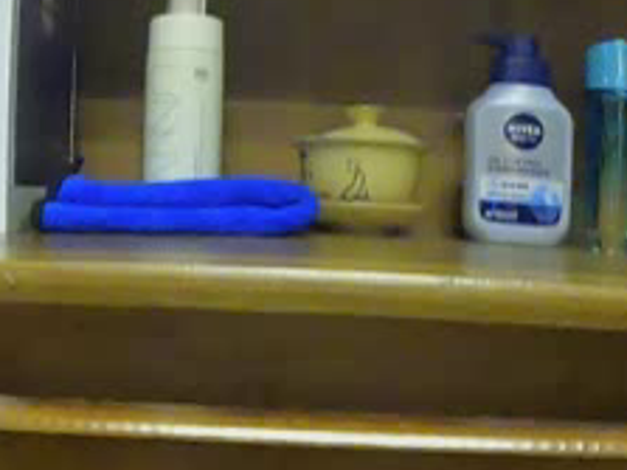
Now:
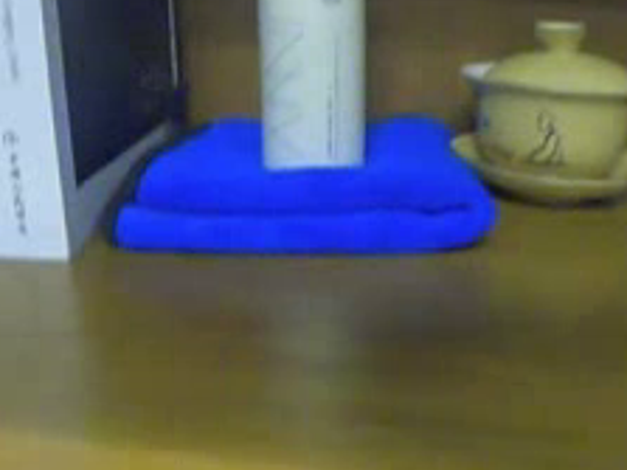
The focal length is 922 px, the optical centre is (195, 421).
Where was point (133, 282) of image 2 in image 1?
[54, 249]
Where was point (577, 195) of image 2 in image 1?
[380, 220]
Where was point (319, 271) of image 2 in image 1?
[194, 243]
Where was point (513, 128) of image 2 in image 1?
[329, 172]
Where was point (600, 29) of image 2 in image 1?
[392, 111]
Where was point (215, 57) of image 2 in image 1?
[95, 146]
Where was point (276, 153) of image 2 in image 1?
[157, 178]
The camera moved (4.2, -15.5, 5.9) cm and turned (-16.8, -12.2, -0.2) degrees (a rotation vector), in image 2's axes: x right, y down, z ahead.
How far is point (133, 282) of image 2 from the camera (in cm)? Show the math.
Match in image 1: (54, 249)
Lens distortion: too large to triangulate
Estimated depth ≈ 30.0 cm
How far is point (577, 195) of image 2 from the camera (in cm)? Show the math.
Match in image 1: (380, 220)
Lens distortion: too large to triangulate
Estimated depth ≈ 34.4 cm
